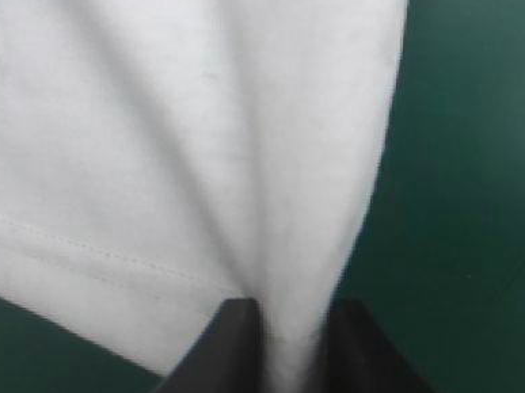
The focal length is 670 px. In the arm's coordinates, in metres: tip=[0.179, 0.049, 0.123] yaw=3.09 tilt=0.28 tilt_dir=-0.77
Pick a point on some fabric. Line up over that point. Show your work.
Fabric: pixel (125, 81)
Spot straight below the gripper: (329, 268)
Error right in the picture: about -0.052 m
Error up in the picture: about 0.044 m
Picture right, in the arm's axes = (cos(yaw), sin(yaw)) = (cos(3.09), sin(3.09)) = (-0.999, 0.052)
Picture up, in the arm's axes = (-sin(yaw), cos(yaw)) = (-0.052, -0.999)
Move = error right * picture right + error up * picture up = -0.052 * (-0.999, 0.052) + 0.044 * (-0.052, -0.999) = (0.050, -0.047) m
Goal = tip + move = (0.179, 0.049) + (0.050, -0.047) = (0.229, 0.002) m
Distance to move = sqrt(0.050^2 + (-0.047)^2) = 0.069 m
Lined up before the move (within 0.02 m)? 0.069 >= 0.02, so no
